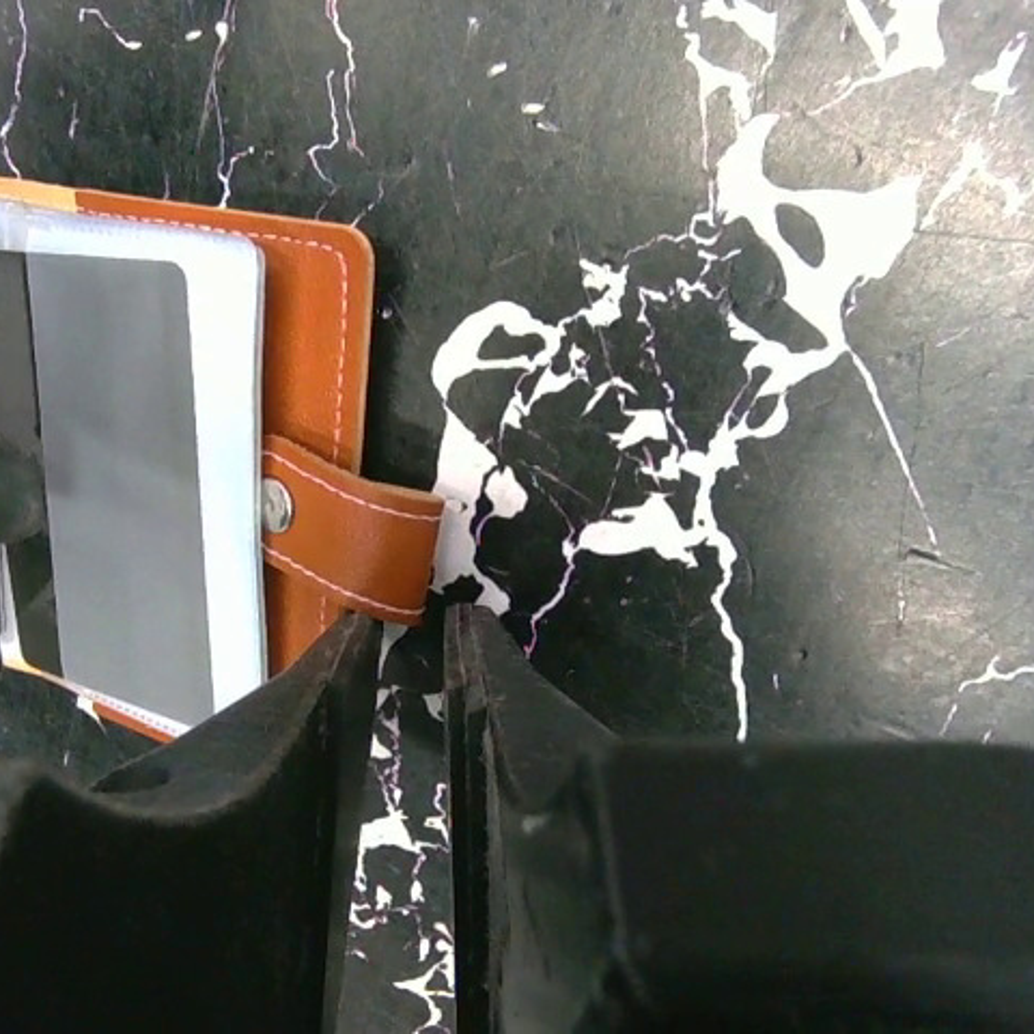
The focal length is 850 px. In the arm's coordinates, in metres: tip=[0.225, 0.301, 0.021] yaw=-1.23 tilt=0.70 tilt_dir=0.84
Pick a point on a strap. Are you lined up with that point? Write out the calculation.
Strap: at (347, 541)
Spot straight below the gripper: (424, 607)
Error right in the image ≈ -0.005 m
Error up in the image ≈ 0.018 m
Image right, in the arm's axes = (cos(yaw), sin(yaw)) = (cos(-1.23), sin(-1.23)) = (0.334, -0.942)
Image up, in the arm's axes = (-sin(yaw), cos(yaw)) = (0.942, 0.334)
Move = error right × image right + error up × image up = -0.005 × (0.334, -0.942) + 0.018 × (0.942, 0.334) = (0.015, 0.011) m
Goal = tip + move = (0.225, 0.301) + (0.015, 0.011) = (0.240, 0.312) m
Length of the move = √(0.015² + 0.011²) = 0.019 m
Lined up (within 0.02 m)? 0.019 < 0.02, so yes
